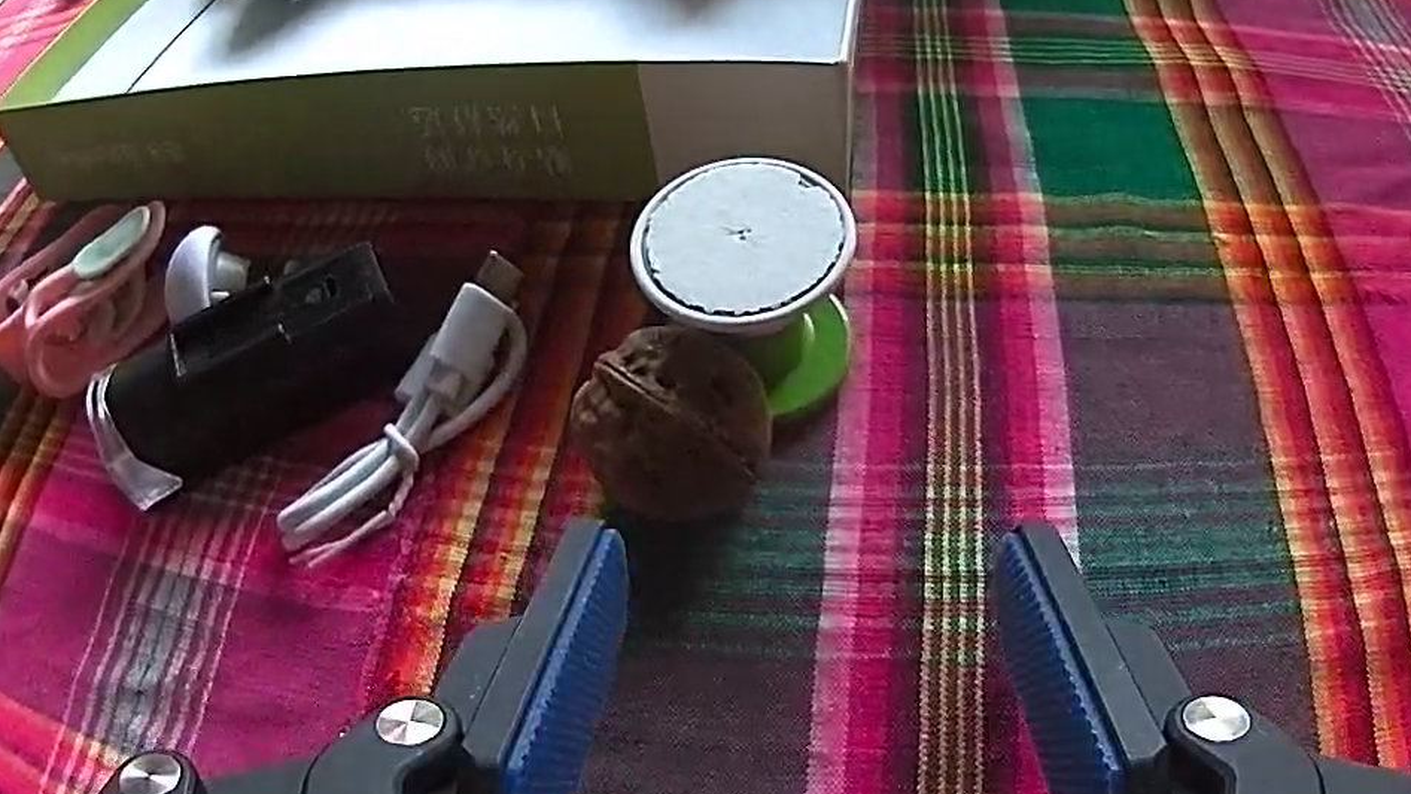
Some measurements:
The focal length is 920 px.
A person stands in front of the camera, facing it. Which of their hands, right or left, is nearer to the green box near (465,96)? -> Right
If you covered the right half of this photo with your hand, would most of the green box near (465,96) still be visible? -> Yes
